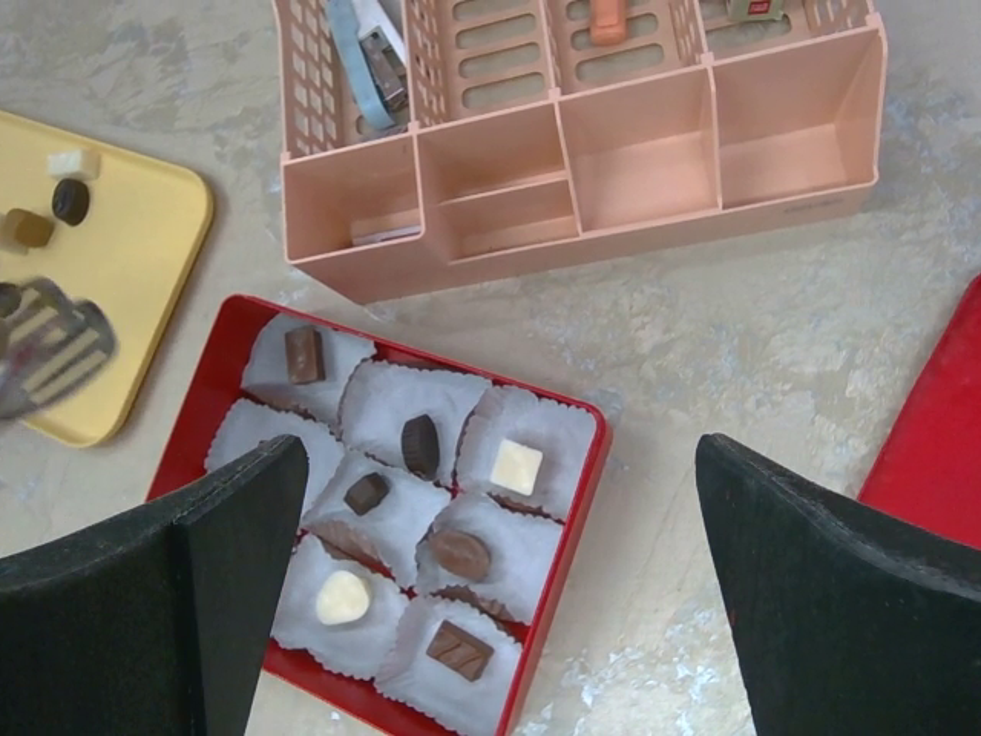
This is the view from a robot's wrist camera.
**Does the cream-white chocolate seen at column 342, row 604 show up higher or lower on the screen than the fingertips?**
lower

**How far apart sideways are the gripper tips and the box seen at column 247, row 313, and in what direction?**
6.5 in left

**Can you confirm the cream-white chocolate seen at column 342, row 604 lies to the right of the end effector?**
no

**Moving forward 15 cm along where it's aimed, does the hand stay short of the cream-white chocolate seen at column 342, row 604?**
no

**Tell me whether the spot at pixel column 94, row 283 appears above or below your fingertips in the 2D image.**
above

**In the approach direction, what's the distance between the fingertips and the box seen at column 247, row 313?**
8.6 in

